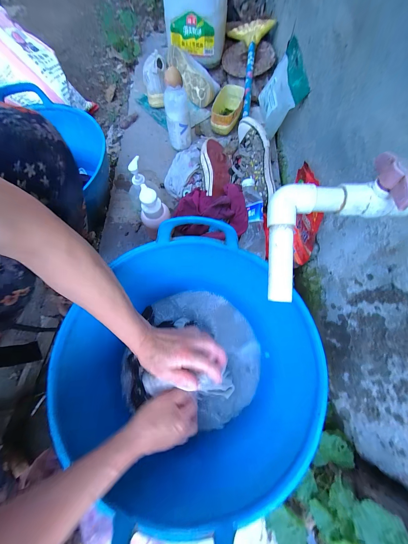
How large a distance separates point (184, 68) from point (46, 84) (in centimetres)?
45.2

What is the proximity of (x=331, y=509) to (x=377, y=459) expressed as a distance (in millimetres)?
101

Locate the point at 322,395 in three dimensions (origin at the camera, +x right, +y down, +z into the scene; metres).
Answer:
(0.167, 0.174, 0.308)

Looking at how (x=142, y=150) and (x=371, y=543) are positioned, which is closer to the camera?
(x=371, y=543)

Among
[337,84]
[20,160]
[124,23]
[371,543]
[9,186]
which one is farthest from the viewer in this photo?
[124,23]

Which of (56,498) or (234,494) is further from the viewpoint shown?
(234,494)

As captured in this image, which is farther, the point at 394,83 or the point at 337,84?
the point at 337,84

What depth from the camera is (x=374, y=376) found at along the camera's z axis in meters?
0.32

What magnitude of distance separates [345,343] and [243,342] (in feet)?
0.61

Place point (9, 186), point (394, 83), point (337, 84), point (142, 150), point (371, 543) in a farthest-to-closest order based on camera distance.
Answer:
point (142, 150), point (337, 84), point (394, 83), point (371, 543), point (9, 186)

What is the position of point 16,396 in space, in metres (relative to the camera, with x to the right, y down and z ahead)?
(-0.444, 0.293, 0.516)

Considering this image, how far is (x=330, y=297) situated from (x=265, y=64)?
32.92 inches

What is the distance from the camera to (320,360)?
0.33 meters

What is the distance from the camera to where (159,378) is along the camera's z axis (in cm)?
33.3

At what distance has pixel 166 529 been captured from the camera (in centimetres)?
26.4

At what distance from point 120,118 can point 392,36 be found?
30.99 inches

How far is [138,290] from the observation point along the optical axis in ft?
1.50

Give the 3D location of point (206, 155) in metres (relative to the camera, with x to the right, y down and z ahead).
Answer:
(0.007, -0.318, 0.596)

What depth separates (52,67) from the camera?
28.23 inches

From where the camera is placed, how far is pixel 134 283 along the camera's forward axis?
44.2cm

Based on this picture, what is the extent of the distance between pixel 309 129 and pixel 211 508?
73.9 centimetres

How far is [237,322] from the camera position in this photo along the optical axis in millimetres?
490

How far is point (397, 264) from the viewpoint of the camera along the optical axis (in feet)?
0.93
